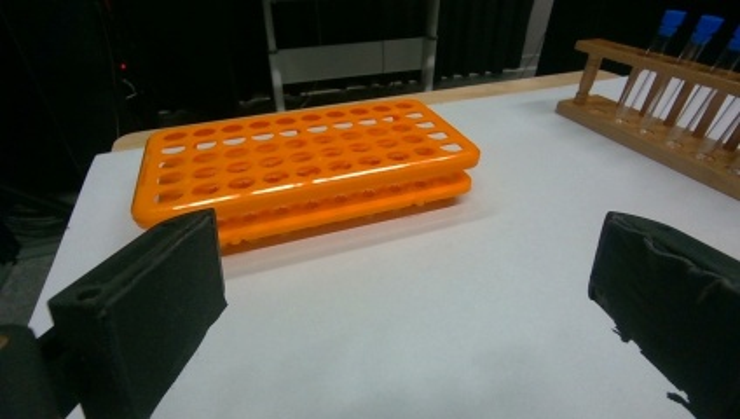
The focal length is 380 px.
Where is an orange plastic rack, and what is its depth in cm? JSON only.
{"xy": [294, 170], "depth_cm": 26.6}
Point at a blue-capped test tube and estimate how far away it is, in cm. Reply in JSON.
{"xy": [674, 20], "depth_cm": 35.3}
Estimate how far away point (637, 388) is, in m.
0.188
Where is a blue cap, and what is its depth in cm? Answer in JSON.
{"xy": [711, 21], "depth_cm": 32.7}
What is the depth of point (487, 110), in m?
0.482
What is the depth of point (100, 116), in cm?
119.5
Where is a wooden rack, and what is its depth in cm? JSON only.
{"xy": [589, 109], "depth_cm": 44.7}
